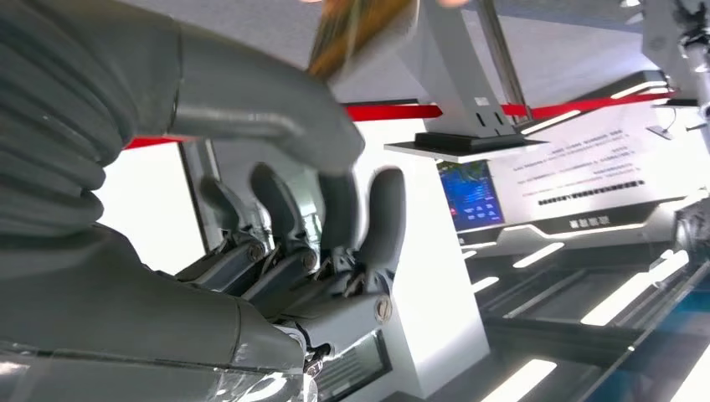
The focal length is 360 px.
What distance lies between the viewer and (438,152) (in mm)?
1026

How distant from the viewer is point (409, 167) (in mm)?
3718
